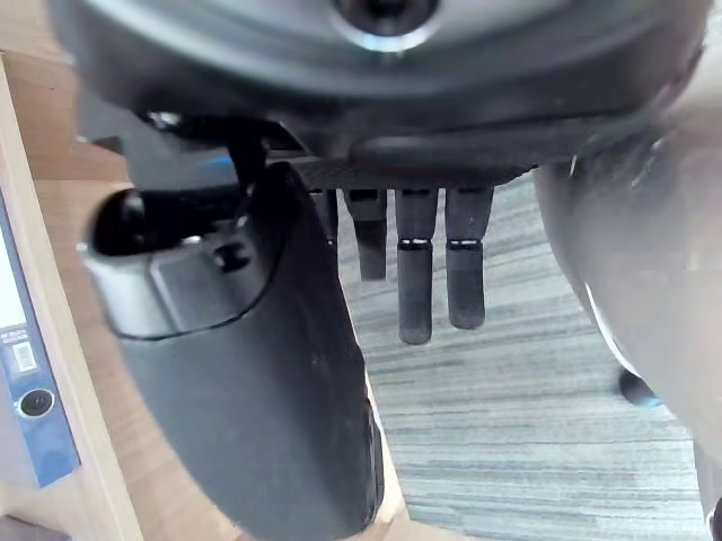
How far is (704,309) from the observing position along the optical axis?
0.239 ft

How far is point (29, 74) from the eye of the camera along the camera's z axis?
0.363 meters

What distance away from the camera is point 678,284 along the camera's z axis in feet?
0.251

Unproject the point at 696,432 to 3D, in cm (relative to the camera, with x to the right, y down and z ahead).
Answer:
(8.4, 3.9, 8.6)

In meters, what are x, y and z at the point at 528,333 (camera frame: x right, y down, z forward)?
(0.285, 0.097, 0.608)

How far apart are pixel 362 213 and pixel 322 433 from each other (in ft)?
0.291

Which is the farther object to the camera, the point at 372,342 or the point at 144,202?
the point at 372,342

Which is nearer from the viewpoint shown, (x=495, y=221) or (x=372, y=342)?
(x=495, y=221)

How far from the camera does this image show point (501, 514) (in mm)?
677

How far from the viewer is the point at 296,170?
64mm

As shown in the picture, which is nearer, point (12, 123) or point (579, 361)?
point (12, 123)

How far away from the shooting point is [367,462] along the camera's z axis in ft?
0.280

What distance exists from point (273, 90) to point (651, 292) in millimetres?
94

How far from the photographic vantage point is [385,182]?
82 mm

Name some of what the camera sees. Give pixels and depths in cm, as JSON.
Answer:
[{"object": "blue folder", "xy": [28, 383], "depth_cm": 29.4}]

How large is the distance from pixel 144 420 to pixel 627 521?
75.6 centimetres

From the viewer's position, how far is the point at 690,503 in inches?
20.59

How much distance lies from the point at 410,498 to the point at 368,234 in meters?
0.816
